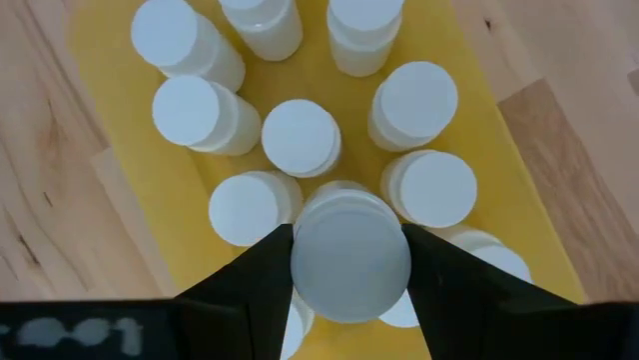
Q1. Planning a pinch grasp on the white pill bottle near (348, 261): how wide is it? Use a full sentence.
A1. Measured across, the white pill bottle near (348, 261) comes to 34mm.

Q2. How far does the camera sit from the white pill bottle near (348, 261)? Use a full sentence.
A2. The camera is separated from the white pill bottle near (348, 261) by 93mm.

